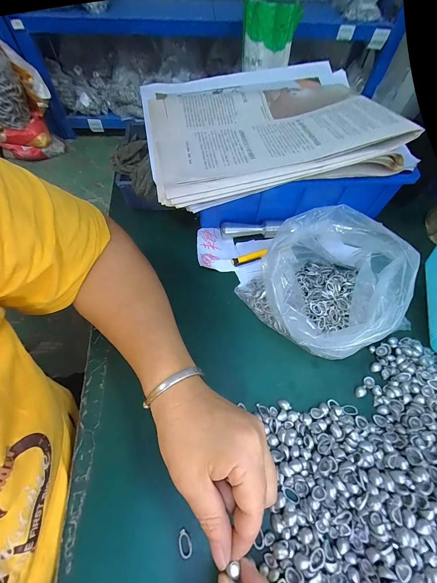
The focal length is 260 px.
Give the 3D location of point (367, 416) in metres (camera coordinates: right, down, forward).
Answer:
(0.153, 0.127, 0.264)

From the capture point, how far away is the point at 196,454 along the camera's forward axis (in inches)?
6.58

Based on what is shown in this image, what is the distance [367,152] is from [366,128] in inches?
1.11

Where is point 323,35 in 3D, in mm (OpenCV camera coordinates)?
(448, -1092, 1103)

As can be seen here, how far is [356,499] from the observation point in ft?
0.727

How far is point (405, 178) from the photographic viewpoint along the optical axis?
31.9cm

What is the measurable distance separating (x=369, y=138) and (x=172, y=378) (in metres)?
0.303

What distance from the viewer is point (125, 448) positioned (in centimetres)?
24.1

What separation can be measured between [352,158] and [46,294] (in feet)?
1.062

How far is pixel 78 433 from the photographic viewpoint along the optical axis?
0.245 metres

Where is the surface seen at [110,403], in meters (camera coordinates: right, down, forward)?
(-0.110, 0.114, 0.261)

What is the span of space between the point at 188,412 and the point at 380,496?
0.186 m

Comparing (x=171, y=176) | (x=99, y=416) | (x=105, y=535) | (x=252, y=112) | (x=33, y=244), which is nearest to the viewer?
(x=33, y=244)

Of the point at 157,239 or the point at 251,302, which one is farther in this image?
the point at 157,239

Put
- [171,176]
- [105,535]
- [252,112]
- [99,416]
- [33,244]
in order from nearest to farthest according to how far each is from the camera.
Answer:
[33,244] < [105,535] < [99,416] < [171,176] < [252,112]

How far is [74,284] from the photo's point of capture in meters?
0.230

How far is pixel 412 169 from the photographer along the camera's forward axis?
0.318 m

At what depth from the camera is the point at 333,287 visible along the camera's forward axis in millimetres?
313

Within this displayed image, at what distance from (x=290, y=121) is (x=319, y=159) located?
9.0 centimetres

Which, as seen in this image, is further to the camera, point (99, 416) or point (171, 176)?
point (171, 176)

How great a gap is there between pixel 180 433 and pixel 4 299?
6.76 inches

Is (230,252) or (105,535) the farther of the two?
(230,252)

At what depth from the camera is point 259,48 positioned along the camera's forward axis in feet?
3.521
